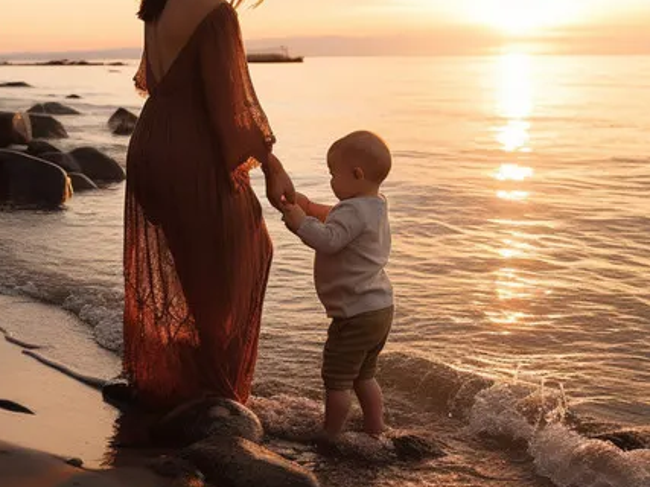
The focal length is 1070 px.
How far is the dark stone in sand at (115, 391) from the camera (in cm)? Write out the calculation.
Endpoints: (101, 393), (134, 393)
True span ≈ 18.0 cm
Span in pixels = 134 - 101 = 33 px
Distance = focal length · true span / span in pixels = 1070 · 18.0 / 33 = 583.6 cm
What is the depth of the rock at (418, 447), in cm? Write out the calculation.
Endpoints: (392, 447), (442, 447)
True span ≈ 25.3 cm
Span in pixels = 442 - 392 = 50 px
Distance = focal length · true span / span in pixels = 1070 · 25.3 / 50 = 541.4 cm
